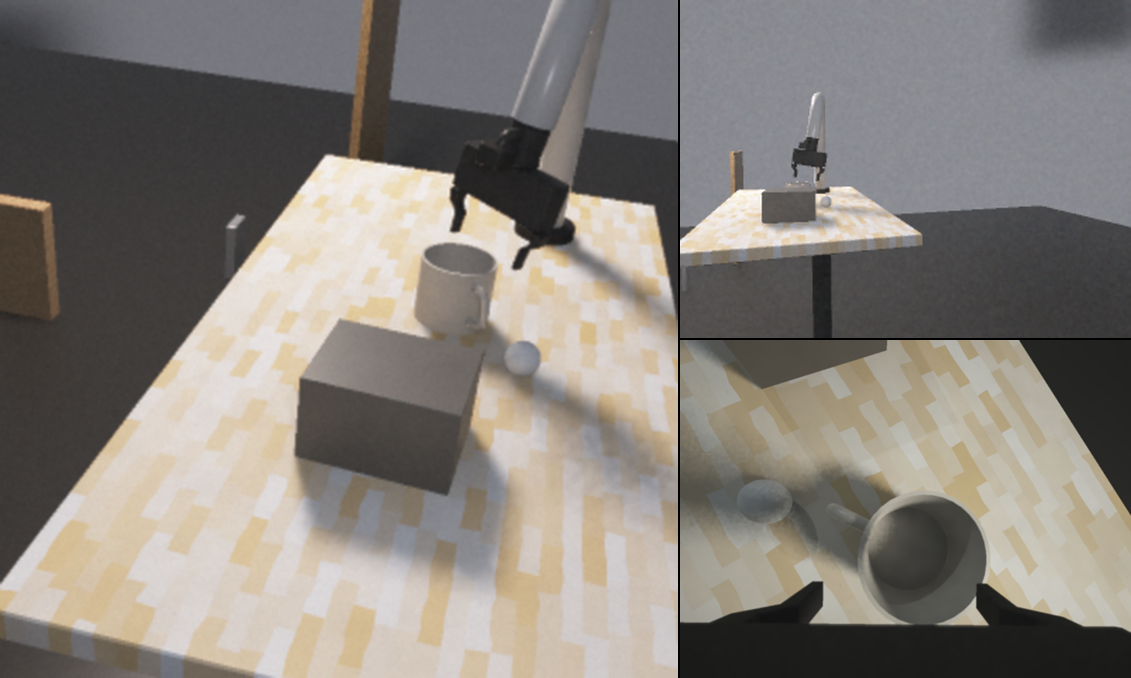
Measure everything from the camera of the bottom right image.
[request] how far away is the ball at (764,501) from the mug at (920,557)
Tell me briefly.
[reply] Somewhere around 5.9 in.
[request] how far away is the spot at pixel (826,342) from the spot at pixel (1039,343)
Tell me briefly.
[reply] Somewhere around 78.2 in.
[request] how far away is the spot at pixel (1056,521) from the spot at pixel (904,528)
Tell me briefly.
[reply] Somewhere around 7.5 in.
[request] how far away is the spot at pixel (719,423) from the spot at pixel (779,346)
Tell me briefly.
[reply] Somewhere around 3.8 in.
[request] What is the distance between the camera and the spot at pixel (904,528)? Answer in a sentence.
[reply] It's 7.9 in away.
[request] Is the ball at (764,501) nearer the camera than the mug at (920,557) is?
[reply] Yep
[request] 4 in: is the spot at pixel (826,342) farther than that from the camera?
[reply] Yep
